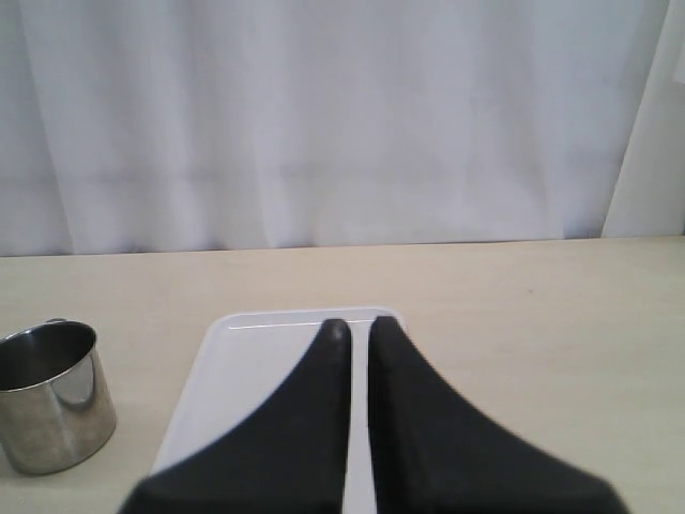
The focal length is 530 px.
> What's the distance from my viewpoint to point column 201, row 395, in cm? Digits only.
45.9
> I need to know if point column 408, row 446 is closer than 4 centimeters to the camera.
no
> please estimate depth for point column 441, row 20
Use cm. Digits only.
60.9
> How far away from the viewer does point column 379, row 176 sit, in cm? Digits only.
69.6
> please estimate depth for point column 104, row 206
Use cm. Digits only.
72.0
